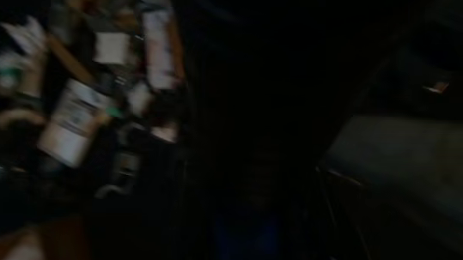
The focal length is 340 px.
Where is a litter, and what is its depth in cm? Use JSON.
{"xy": [78, 111], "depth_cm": 70.5}
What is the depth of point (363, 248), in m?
0.07
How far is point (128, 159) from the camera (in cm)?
71.4
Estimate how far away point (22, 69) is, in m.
0.69
